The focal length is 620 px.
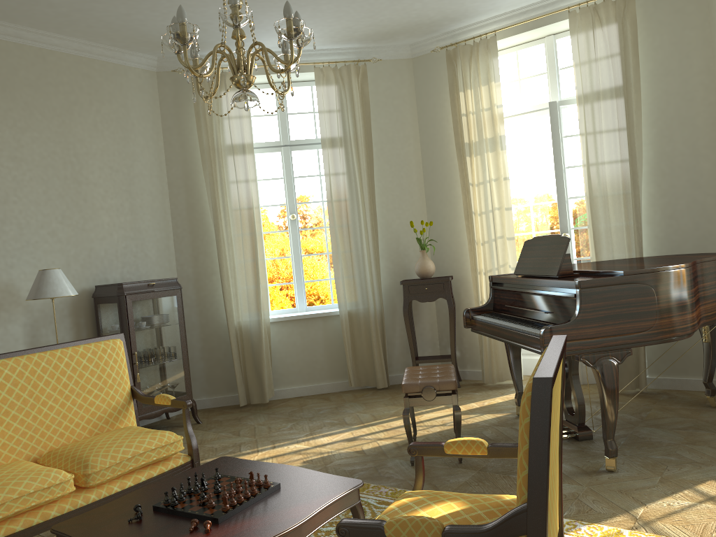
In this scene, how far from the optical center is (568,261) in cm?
402

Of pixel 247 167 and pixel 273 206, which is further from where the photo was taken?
pixel 273 206

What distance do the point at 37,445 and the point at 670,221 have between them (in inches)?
197

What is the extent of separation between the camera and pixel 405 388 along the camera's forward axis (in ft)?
13.4

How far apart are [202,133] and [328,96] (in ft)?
4.40

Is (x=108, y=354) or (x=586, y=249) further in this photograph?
(x=586, y=249)

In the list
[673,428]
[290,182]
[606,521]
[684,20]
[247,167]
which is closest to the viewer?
[606,521]

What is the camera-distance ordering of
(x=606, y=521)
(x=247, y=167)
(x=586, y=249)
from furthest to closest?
(x=247, y=167) > (x=586, y=249) > (x=606, y=521)

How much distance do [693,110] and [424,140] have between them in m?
2.58

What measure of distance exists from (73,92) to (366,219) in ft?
9.81

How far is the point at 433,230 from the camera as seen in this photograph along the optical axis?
6.71m

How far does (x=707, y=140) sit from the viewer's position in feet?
16.7

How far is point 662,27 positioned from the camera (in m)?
5.24

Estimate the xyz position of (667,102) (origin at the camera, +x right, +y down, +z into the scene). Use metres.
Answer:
(2.62, -1.41, 5.26)

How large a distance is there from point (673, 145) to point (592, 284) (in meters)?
2.40

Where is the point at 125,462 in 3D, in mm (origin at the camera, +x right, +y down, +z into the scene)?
(-1167, 974, 3114)

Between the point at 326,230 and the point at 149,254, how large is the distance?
1.90m

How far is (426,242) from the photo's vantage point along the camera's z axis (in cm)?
674

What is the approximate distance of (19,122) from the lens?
5.22m

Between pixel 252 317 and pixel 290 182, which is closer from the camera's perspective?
pixel 252 317

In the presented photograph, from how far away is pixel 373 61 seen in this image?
6647 millimetres

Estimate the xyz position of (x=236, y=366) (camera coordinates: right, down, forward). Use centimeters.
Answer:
(-122, 99, 624)

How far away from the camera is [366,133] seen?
650cm
